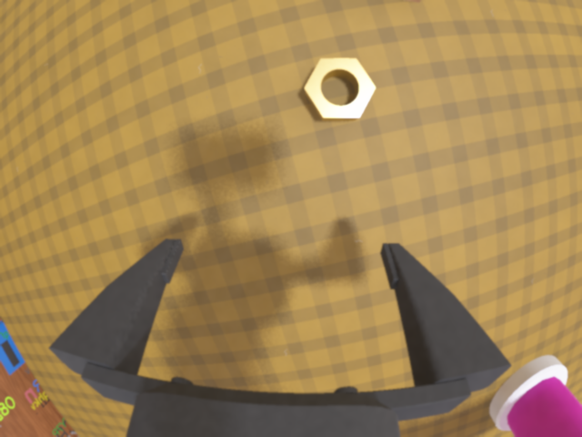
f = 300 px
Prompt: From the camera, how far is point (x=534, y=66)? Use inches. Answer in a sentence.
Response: From where the picture was taken, point (x=534, y=66) is about 5.5 inches away.

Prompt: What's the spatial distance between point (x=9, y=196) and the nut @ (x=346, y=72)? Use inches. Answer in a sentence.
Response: The Euclidean distance from point (x=9, y=196) to the nut @ (x=346, y=72) measures 12.0 inches.

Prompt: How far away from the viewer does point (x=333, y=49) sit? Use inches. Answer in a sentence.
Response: The range from the camera to point (x=333, y=49) is 6.0 inches.

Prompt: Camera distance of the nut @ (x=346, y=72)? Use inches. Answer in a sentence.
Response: Looking through the camera, the nut @ (x=346, y=72) is about 5.6 inches away.

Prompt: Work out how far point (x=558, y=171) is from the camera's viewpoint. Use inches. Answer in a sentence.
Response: The image puts point (x=558, y=171) at a depth of 6.0 inches.

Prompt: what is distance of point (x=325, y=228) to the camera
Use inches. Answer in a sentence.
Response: The camera is separated from point (x=325, y=228) by 6.9 inches.

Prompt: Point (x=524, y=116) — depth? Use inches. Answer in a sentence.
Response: From the viewpoint of this photo, point (x=524, y=116) is 5.9 inches away.

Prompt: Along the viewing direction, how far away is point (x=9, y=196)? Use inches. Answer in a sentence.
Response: From the lens, point (x=9, y=196) is about 7.6 inches away.

